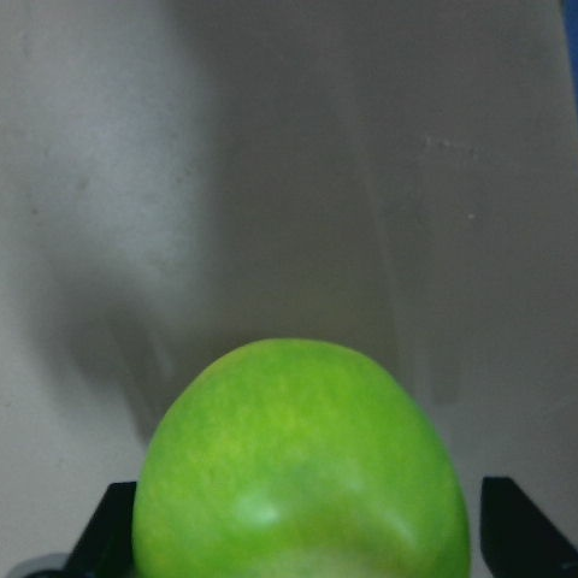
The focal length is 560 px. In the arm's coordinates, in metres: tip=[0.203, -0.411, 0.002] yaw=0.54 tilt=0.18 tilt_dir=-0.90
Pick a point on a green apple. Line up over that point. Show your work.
Green apple: at (294, 464)
Where the gripper would land: (304, 465)
Offset right in the image ≈ -0.006 m
Offset up in the image ≈ 0.033 m
Image right, in the arm's axes = (cos(yaw), sin(yaw)) = (cos(0.54), sin(0.54)) = (0.858, 0.514)
Image up, in the arm's axes = (-sin(yaw), cos(yaw)) = (-0.514, 0.858)
Move = offset right × image right + offset up × image up = -0.006 × (0.858, 0.514) + 0.033 × (-0.514, 0.858) = (-0.022, 0.025) m
Goal = tip + move = (0.203, -0.411) + (-0.022, 0.025) = (0.181, -0.386) m
Length of the move = √((-0.022)² + 0.025²) = 0.033 m
Lined up already (within 0.02 m)? 0.033 ≥ 0.02, so no
